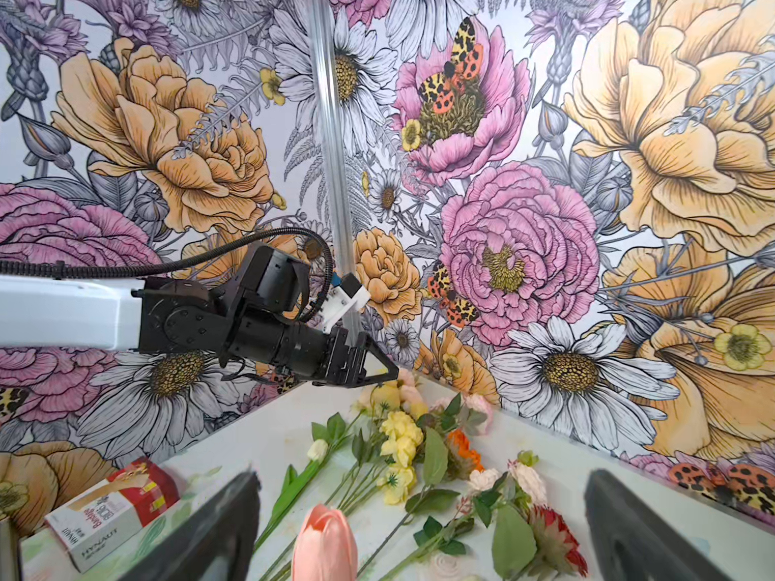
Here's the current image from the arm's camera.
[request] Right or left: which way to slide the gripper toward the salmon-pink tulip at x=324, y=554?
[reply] left
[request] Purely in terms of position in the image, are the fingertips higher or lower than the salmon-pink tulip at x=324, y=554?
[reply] higher
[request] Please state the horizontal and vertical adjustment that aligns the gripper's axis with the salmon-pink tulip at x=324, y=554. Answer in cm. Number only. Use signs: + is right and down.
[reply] [-5.2, 10.8]
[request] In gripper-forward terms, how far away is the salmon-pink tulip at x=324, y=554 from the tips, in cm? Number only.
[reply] 4.0
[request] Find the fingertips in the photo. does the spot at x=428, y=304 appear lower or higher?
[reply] higher
